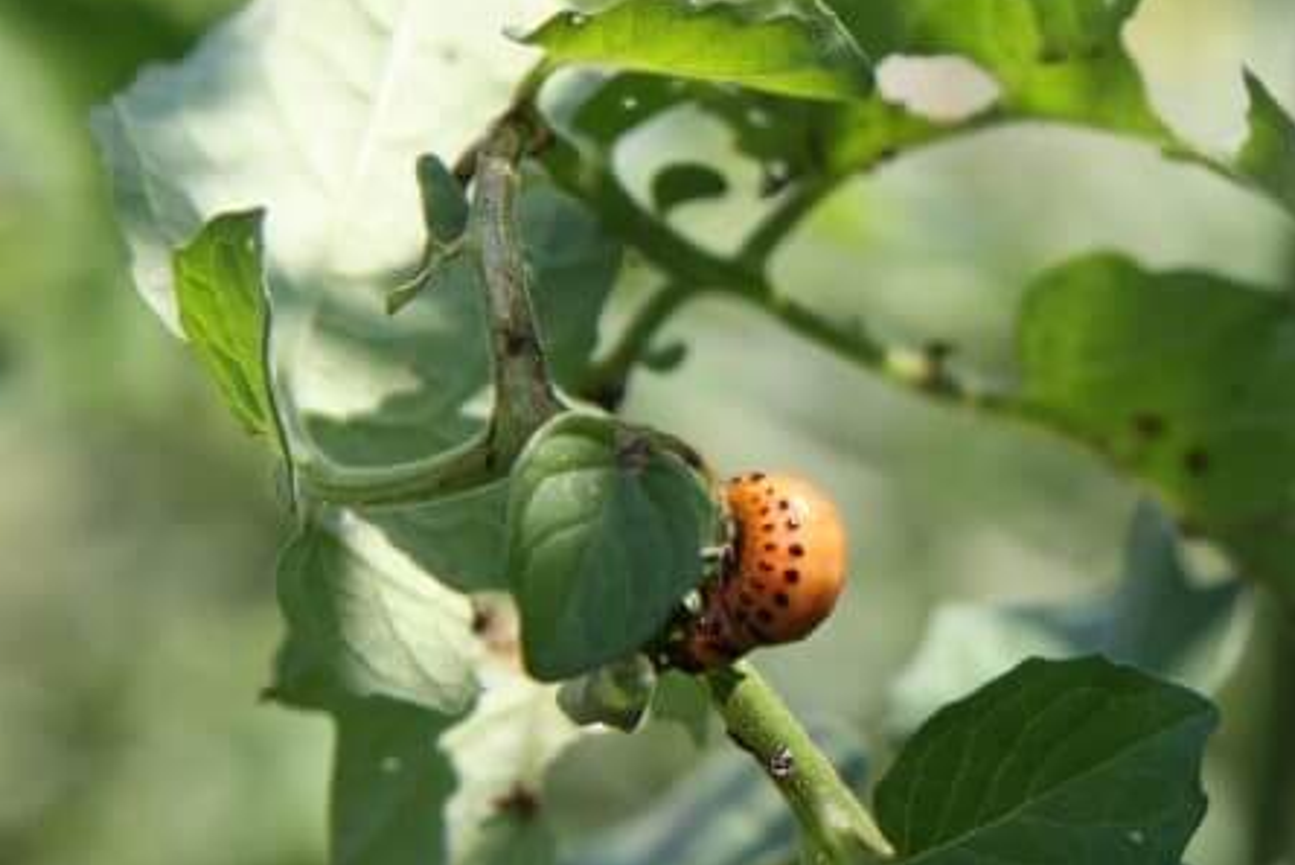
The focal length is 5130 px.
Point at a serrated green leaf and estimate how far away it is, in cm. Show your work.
Location: (985, 33)
Edges: (574, 109), (1270, 97)
Apparent span = sqrt((1270 - 574)^2 + (109 - 97)^2) = 696 px
True span ≈ 4.5 cm
Distance from the camera = focal length * true span / apparent span = 5130 * 4.5 / 696 = 33.2 cm
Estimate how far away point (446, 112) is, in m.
0.338
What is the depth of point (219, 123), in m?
0.335
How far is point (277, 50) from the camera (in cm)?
34.0
